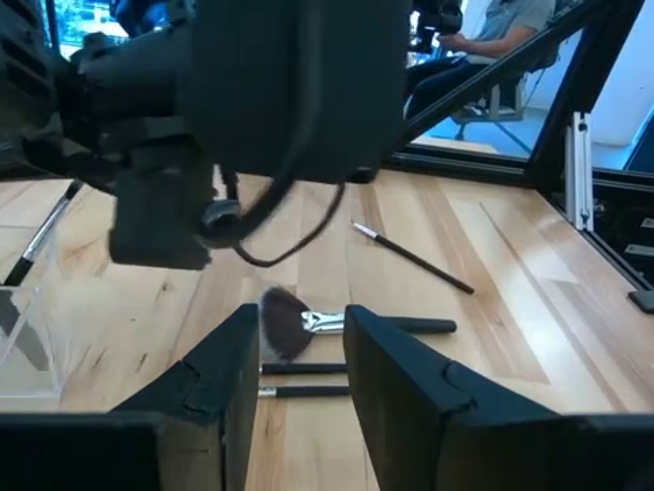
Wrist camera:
Is my end effector aligned on the handle seen at (271, 368) inside 2 inches? Reply YES or NO.
NO

How far is the handle seen at (271, 368) in front of your fingers, counting only the direction they point?
5.8 inches from the fingertips.

